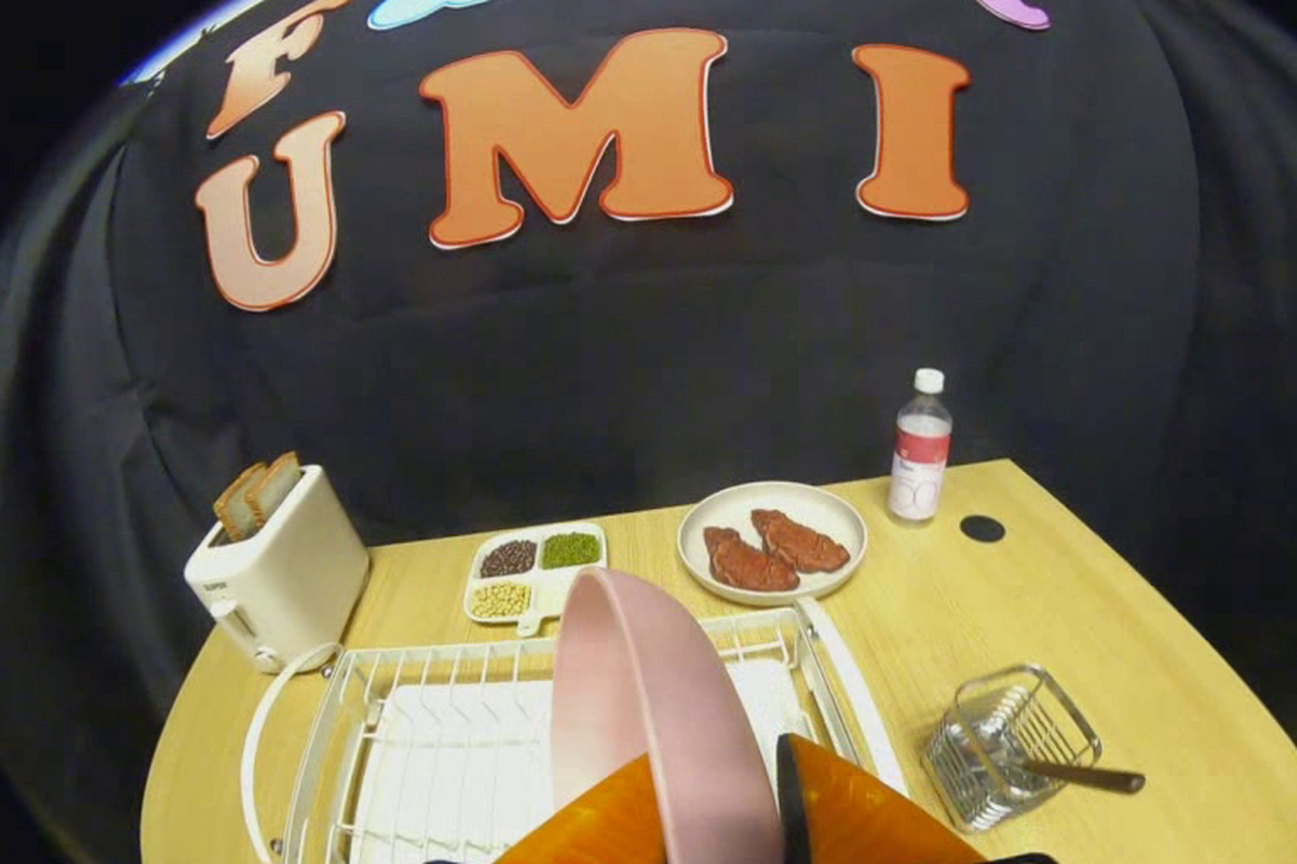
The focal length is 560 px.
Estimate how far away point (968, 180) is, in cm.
51.4
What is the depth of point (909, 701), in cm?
38.1
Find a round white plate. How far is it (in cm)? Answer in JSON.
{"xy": [803, 501], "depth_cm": 60.5}
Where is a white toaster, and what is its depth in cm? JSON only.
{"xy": [275, 581], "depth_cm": 35.5}
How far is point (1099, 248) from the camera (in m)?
0.551
